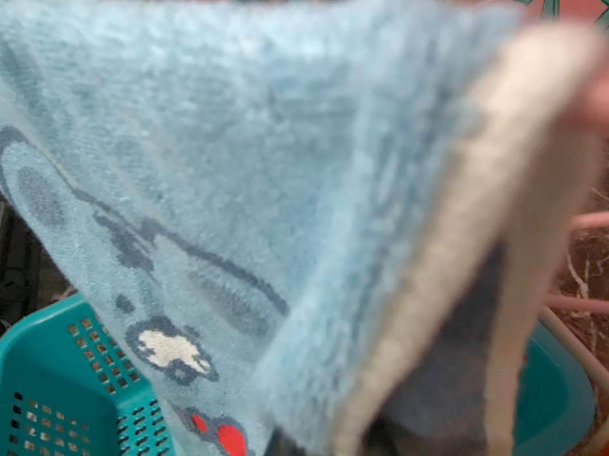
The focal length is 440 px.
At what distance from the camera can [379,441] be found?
0.083m

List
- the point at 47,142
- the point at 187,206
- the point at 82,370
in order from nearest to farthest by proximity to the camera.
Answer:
the point at 187,206 → the point at 47,142 → the point at 82,370

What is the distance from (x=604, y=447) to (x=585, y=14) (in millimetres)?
504

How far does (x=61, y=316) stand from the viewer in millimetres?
363

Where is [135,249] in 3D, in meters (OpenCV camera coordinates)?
(-0.047, 0.005, 0.126)

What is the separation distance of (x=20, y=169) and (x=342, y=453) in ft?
0.413

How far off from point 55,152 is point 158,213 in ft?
0.129

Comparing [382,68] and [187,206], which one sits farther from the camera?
[187,206]

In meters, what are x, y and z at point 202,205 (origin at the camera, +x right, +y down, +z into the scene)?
(-0.018, -0.004, 0.080)

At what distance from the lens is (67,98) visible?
8.6cm

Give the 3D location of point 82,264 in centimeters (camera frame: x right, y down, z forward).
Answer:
(-7.8, 1.1, 16.0)

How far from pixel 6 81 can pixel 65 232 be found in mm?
59

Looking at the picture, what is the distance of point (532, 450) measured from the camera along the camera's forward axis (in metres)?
0.237

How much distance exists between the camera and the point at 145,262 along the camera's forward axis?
128mm

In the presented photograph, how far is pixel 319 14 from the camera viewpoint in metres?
0.047

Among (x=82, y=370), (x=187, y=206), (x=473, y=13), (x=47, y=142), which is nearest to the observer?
(x=473, y=13)

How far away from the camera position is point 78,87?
80 mm

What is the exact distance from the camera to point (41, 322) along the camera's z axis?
0.360 m

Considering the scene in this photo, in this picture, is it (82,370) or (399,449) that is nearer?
(399,449)

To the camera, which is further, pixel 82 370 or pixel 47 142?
pixel 82 370

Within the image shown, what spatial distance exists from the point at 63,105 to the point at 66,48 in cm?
1.7

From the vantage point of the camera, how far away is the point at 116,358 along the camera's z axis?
0.396 metres

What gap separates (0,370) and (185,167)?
1.134 ft
